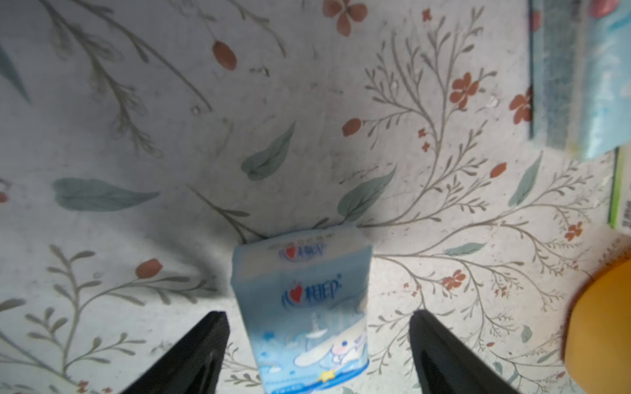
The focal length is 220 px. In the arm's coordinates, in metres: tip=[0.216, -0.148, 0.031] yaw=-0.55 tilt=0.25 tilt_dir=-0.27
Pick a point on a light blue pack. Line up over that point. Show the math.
Light blue pack: at (300, 307)
Spot straight below the gripper: (314, 321)
Offset right in the picture ≈ -0.007 m
Offset up in the picture ≈ 0.021 m
Picture right, in the arm's axes = (cos(yaw), sin(yaw)) = (cos(-0.55), sin(-0.55)) = (0.853, -0.523)
Picture up, in the arm's axes = (-sin(yaw), cos(yaw)) = (0.523, 0.853)
Move = offset right × picture right + offset up × picture up = -0.007 × (0.853, -0.523) + 0.021 × (0.523, 0.853) = (0.005, 0.022) m
Target = tip + move = (0.216, -0.148) + (0.005, 0.022) = (0.221, -0.126) m
Distance to move = √(0.005² + 0.022²) = 0.023 m
Already lined up (within 0.02 m)? 0.023 ≥ 0.02, so no
